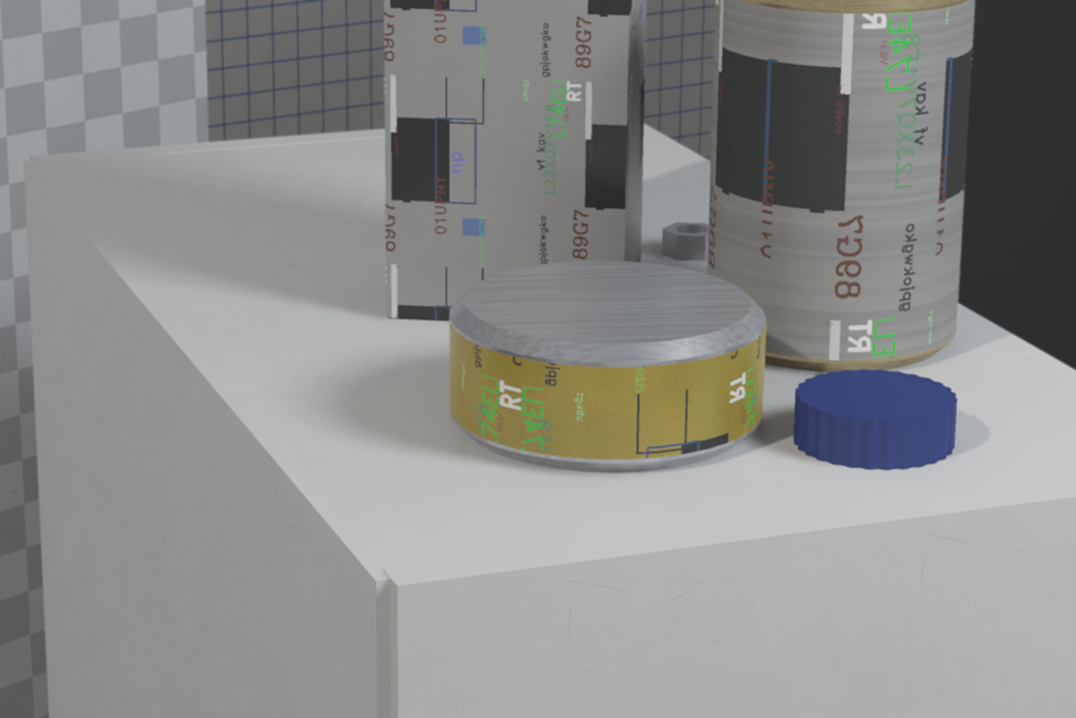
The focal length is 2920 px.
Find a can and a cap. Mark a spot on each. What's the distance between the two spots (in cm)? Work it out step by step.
Can: at (606, 366), depth ≈ 74.3 cm
Cap: at (875, 419), depth ≈ 75.6 cm
Difference in the image plane ≈ 7.1 cm
Depth difference = 75.6 − 74.3 = 1.3 cm
Straight-line distance = √(difference in the image plane² + depth difference²) = √(7.1² + 1.3²) = 7.2 cm
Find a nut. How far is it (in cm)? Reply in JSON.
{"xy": [686, 241], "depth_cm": 94.5}
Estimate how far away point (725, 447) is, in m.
0.764
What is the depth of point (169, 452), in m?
0.881
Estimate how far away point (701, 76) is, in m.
3.773
